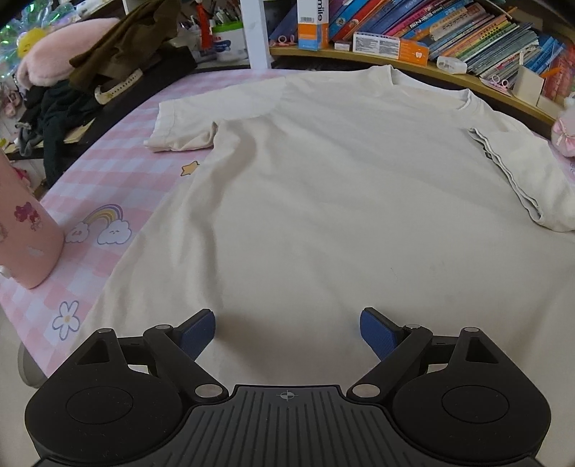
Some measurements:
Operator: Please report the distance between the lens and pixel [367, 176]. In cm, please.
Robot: Approx. 23.5 centimetres.
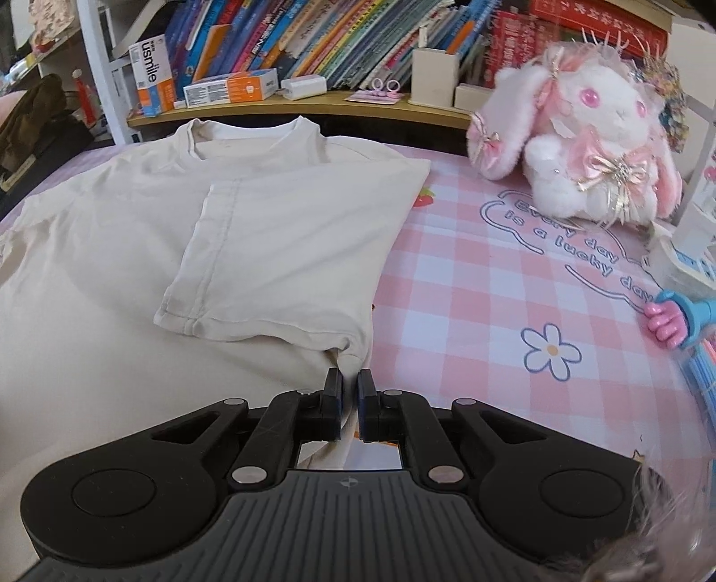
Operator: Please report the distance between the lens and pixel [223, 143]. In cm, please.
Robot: Approx. 36.8 centimetres.
